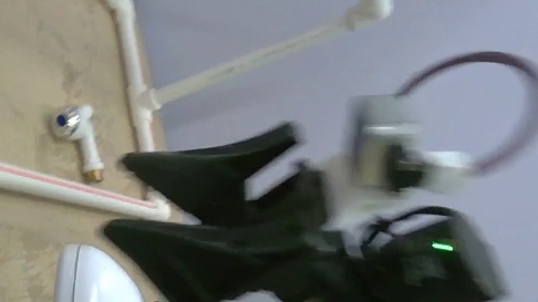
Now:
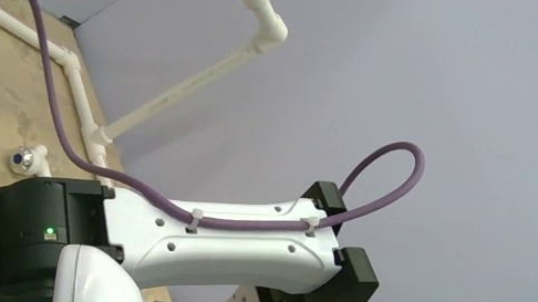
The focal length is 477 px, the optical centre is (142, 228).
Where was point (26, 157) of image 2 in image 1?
[72, 120]
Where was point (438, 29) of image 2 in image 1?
out of view
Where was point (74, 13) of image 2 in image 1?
out of view
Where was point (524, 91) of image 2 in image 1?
out of view
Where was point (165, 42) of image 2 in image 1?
out of view
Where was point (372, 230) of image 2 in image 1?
hidden
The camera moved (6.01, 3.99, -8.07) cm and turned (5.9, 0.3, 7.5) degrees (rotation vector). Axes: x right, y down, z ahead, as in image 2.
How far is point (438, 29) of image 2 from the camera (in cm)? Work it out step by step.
Match in image 1: out of view, so can't triangulate
Depth: about 79.9 cm
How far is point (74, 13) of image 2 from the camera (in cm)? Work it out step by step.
Match in image 1: out of view, so can't triangulate
Depth: about 108.0 cm
